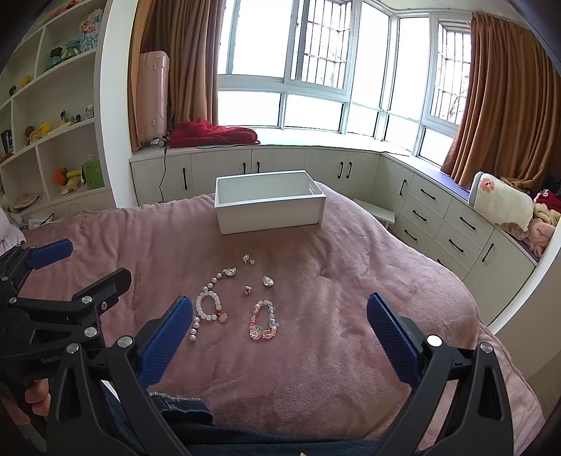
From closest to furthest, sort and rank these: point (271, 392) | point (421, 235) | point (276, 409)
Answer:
point (276, 409) < point (271, 392) < point (421, 235)

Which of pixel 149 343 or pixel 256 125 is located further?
pixel 256 125

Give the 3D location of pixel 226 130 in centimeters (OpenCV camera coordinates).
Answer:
(-32.6, -62.1, 116.7)

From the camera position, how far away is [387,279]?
42.4cm

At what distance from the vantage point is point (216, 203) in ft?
1.715

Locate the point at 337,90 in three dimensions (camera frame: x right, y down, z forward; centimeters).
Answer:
(54.1, -136.1, 167.8)

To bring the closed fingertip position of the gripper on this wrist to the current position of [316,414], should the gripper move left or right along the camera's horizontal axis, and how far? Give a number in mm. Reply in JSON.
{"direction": "right", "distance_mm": 47}

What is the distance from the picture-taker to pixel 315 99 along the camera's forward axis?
1.733 meters

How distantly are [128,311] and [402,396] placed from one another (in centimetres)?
52.1

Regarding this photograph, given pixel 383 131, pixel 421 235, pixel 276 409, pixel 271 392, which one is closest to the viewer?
pixel 276 409

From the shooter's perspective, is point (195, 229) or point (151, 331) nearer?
point (151, 331)

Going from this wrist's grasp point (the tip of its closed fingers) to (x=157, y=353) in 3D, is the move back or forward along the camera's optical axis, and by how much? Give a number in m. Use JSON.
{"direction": "back", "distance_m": 0.058}

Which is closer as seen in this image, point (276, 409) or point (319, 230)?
point (276, 409)

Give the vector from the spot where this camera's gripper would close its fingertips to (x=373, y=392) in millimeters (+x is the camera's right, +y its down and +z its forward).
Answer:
(132, 191, 95)

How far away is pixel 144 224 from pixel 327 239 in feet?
1.807

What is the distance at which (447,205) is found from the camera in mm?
1059

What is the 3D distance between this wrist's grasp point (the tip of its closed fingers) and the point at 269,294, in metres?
0.310

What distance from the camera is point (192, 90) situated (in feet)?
3.606

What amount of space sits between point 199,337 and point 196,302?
0.263 ft

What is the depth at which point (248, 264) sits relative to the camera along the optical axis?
48.8 centimetres

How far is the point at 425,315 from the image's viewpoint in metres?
0.320

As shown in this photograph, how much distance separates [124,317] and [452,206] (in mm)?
1593

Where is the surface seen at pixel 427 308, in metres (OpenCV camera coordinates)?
(0.289, 0.147, 0.332)

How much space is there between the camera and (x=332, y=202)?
0.708 metres

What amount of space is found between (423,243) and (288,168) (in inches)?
42.34

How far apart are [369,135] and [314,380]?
2.521 metres

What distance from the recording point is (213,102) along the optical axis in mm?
1323
